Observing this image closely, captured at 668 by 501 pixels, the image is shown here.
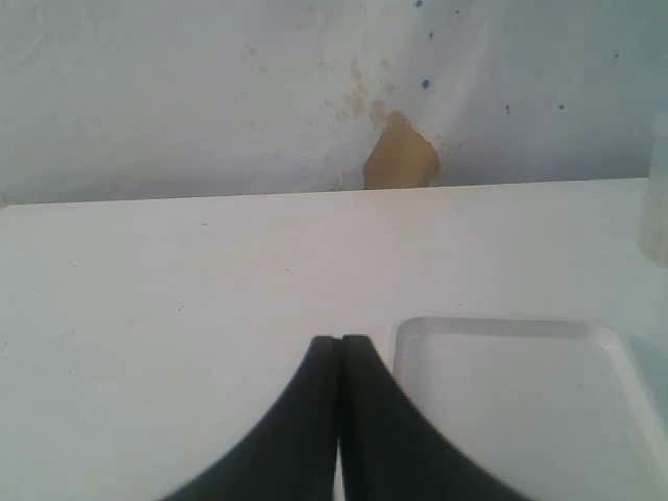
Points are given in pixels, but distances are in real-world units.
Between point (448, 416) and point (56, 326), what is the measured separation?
35.4 centimetres

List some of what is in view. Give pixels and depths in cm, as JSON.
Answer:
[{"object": "tray", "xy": [501, 332], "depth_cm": 41.5}]

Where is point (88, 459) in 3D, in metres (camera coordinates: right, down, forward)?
(-0.164, 0.157, 0.350)

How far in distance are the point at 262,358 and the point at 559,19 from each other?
48.8 cm

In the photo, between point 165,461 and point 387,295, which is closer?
point 165,461

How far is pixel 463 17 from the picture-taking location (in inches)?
23.06

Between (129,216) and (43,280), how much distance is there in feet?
0.45

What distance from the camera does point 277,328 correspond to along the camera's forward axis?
44.2cm

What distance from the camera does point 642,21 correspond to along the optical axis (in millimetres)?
579

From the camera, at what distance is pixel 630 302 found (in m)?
0.44

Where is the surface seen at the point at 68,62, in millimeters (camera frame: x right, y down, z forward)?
(-324, -203, 639)

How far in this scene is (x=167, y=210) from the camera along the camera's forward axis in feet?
2.15

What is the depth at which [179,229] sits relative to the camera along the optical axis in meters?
0.61

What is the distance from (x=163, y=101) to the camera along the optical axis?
26.10 inches

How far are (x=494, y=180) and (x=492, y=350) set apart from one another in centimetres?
34.8

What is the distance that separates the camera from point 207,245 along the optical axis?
1.873 feet

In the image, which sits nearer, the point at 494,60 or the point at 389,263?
the point at 389,263

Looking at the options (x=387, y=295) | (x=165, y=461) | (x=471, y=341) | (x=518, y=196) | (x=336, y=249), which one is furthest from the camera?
(x=518, y=196)
